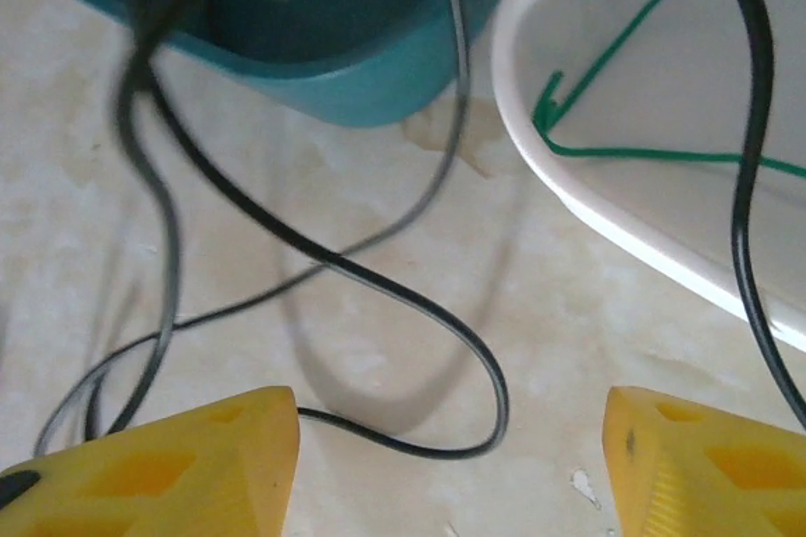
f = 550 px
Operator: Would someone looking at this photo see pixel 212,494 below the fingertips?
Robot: yes
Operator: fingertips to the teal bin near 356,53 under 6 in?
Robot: yes
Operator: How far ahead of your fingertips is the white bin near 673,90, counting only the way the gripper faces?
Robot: 12.2 cm
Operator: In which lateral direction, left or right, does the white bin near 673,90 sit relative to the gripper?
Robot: right
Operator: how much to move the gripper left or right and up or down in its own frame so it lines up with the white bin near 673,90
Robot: right by 7.9 cm, up by 2.6 cm
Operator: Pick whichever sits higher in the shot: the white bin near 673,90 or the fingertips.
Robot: the white bin near 673,90
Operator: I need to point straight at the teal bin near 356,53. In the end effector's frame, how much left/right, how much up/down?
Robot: left by 2.5 cm, up by 4.6 cm
